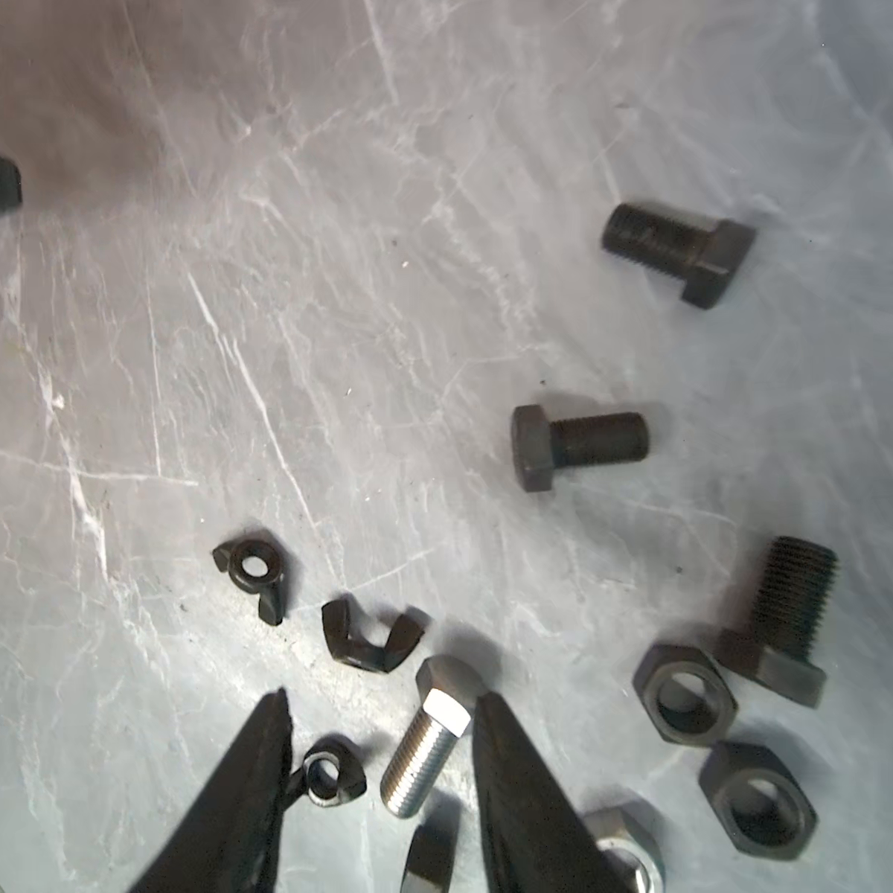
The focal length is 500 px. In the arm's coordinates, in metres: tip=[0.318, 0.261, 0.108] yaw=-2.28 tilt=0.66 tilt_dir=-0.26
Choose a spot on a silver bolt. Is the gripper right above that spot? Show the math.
Silver bolt: pixel (449, 683)
Where the gripper would land: (457, 611)
Error right in the image ≈ -0.001 m
Error up in the image ≈ -0.018 m
Image right, in the arm's axes = (cos(yaw), sin(yaw)) = (cos(-2.28), sin(-2.28)) = (-0.651, -0.759)
Image up, in the arm's axes = (-sin(yaw), cos(yaw)) = (0.759, -0.651)
Move = error right · image right + error up · image up = -0.001 · (-0.651, -0.759) + (-0.018) · (0.759, -0.651) = (-0.013, 0.012) m
Target = tip + move = (0.318, 0.261) + (-0.013, 0.012) = (0.305, 0.273) m
Length of the move = √((-0.013)² + 0.012²) = 0.018 m
Lined up (within 0.02 m)? 0.018 < 0.02, so yes
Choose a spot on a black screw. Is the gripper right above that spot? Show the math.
Black screw: pixel (702, 255)
Where the gripper would land: (457, 611)
Error right in the image ≈ 0.077 m
Error up in the image ≈ 0.105 m
Image right, in the arm's axes = (cos(yaw), sin(yaw)) = (cos(-2.28), sin(-2.28)) = (-0.651, -0.759)
Image up, in the arm's axes = (-sin(yaw), cos(yaw)) = (0.759, -0.651)
Move = error right · image right + error up · image up = 0.077 · (-0.651, -0.759) + 0.105 · (0.759, -0.651) = (0.030, -0.127) m
Target = tip + move = (0.318, 0.261) + (0.030, -0.127) = (0.348, 0.134) m
Length of the move = √(0.030² + (-0.127)²) = 0.130 m
Lined up (within 0.02 m)? 0.130 ≥ 0.02, so no
